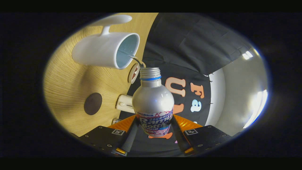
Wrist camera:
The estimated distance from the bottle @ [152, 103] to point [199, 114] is 123.3 cm.
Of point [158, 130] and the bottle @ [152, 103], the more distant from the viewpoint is point [158, 130].
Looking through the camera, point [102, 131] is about 6.2 cm away.
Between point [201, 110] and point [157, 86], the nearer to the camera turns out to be point [157, 86].
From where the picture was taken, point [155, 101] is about 9.5 cm away.
